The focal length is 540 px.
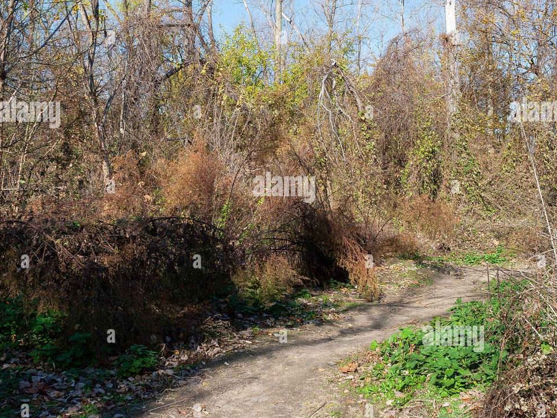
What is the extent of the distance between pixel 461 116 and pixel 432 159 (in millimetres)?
1615

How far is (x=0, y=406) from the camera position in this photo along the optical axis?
4.86 meters

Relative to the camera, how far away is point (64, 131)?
12679 millimetres

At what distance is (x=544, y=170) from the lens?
13.5 m

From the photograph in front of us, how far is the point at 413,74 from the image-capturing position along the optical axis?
64.2 feet

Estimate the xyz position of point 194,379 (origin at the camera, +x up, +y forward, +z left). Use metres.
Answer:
(-1.84, 5.84, 0.90)

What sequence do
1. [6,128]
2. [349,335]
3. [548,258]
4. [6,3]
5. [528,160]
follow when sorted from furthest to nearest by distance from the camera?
[528,160], [6,128], [6,3], [349,335], [548,258]

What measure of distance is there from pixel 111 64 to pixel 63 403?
444 inches

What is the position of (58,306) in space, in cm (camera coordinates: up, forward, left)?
(-111, 613, 248)

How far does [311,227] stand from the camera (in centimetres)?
1044

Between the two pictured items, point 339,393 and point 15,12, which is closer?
point 339,393

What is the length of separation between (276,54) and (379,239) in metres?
10.2

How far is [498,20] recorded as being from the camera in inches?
638

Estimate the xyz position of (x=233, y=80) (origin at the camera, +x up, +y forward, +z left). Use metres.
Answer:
(3.46, 14.59, 1.20)

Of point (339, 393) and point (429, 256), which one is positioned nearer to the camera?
point (339, 393)

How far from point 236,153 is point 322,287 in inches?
133

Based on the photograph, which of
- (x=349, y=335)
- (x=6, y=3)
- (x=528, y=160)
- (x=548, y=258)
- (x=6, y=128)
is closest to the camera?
(x=548, y=258)

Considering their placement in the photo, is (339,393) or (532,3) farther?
(532,3)

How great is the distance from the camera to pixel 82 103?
12.9 m

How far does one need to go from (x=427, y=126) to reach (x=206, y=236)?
1162cm

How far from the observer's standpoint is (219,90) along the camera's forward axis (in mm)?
13153

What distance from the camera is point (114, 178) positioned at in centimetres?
1111

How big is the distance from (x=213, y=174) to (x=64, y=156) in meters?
4.70
